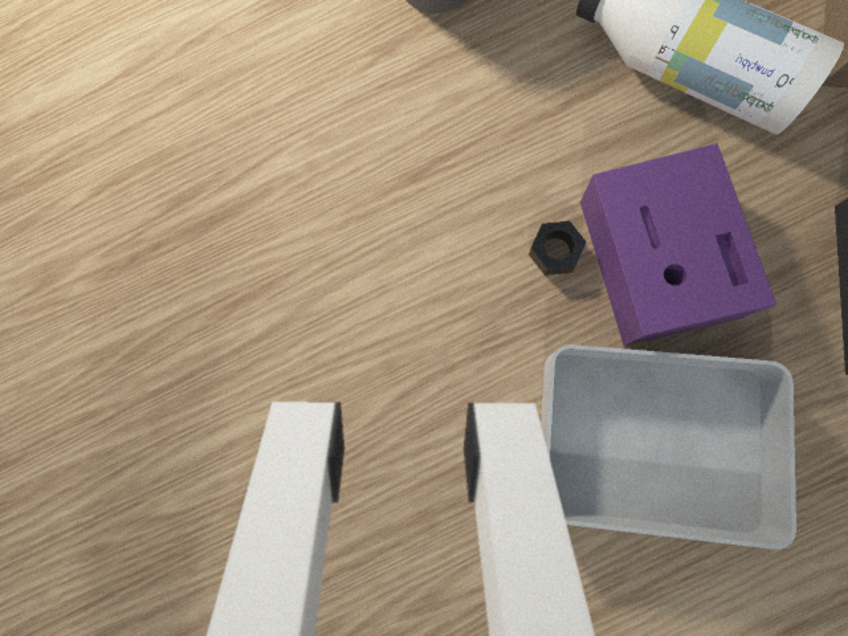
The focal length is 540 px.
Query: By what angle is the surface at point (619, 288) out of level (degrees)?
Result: 90
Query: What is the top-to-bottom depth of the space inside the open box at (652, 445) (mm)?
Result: 33
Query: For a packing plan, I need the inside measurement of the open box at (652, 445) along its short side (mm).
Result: 100
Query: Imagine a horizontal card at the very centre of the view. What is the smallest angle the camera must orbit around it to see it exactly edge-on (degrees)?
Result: 78
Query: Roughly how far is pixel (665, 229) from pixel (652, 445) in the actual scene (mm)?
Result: 137
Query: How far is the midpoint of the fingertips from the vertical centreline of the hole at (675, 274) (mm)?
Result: 161
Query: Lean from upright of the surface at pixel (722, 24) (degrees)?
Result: 76
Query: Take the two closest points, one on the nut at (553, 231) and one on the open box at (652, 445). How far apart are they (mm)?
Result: 54
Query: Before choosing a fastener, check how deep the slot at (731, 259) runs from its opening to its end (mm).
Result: 8
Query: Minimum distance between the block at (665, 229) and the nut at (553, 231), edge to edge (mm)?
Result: 8
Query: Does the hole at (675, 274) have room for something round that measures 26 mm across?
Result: No
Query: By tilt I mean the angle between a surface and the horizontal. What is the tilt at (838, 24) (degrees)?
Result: 90
